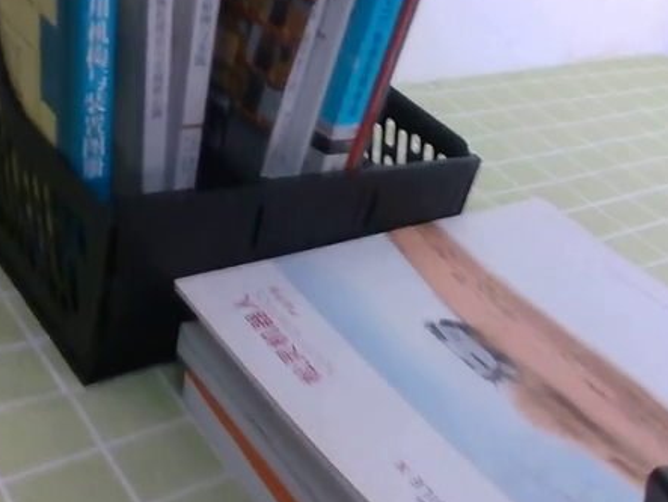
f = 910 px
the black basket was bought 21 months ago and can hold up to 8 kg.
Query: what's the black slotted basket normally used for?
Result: it's normally used for holding and organising things.
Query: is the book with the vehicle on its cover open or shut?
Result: it's shut
Query: Does the spot at (422, 211) appear deeper in the image than the spot at (634, 465)?
Result: Yep.
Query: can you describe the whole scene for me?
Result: a black plastic basket with several books standing in it sits on a pale green surface with a white grid pattern. in front of it is a stack of books, and the top one has a pale cover with a picture of a vehicle on a sandy strip. there's a plain white area in the background at the top right.
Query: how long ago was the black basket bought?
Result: it was bought 21 months ago.
Query: Give me the depth of the spot at (6, 285). Round it.
Result: About 51 cm.
